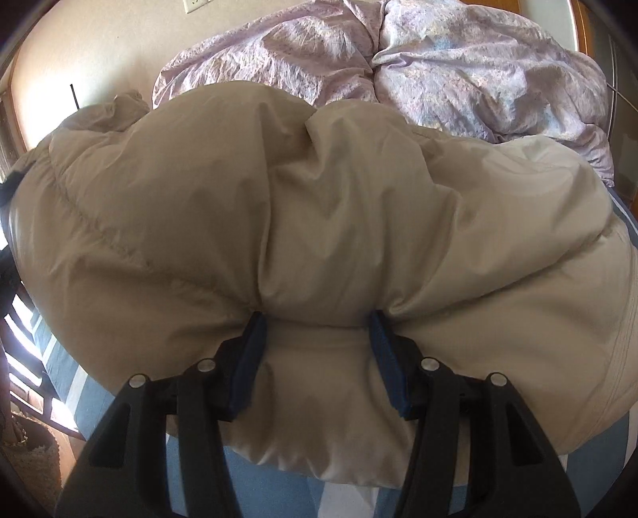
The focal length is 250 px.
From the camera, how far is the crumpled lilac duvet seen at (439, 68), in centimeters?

28.2

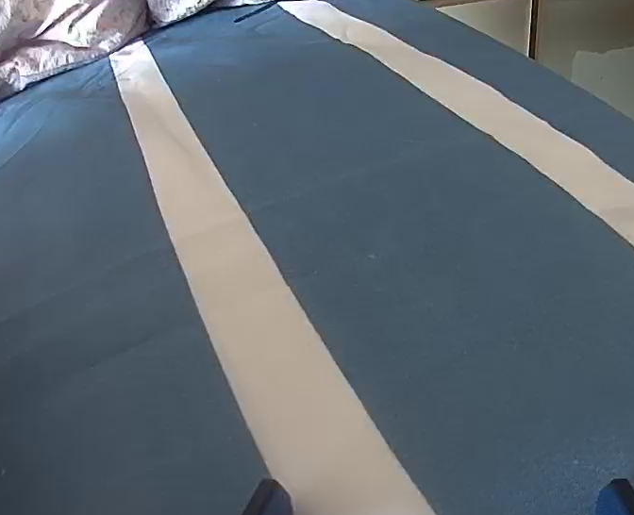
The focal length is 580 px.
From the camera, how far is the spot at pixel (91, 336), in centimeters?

18.1

